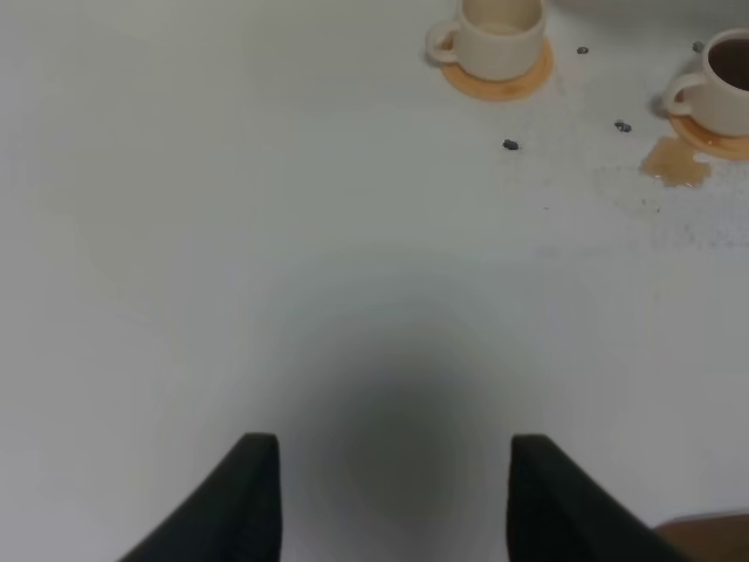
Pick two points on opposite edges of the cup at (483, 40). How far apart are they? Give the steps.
Real size ≈ 7.4 cm
Edges: (426, 40), (543, 40)
Size in pixels = 543 - 426 = 117 px
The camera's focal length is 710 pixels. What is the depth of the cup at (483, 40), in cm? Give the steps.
Depth = focal length · real size / size in pixels = 710 · 7.4 / 117 = 44.9 cm
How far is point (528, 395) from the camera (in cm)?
35.6
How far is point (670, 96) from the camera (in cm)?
42.4
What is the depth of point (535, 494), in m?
0.10
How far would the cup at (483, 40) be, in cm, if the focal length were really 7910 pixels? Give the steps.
Depth = focal length · real size / size in pixels = 7910 · 7.4 / 117 = 500.3 cm
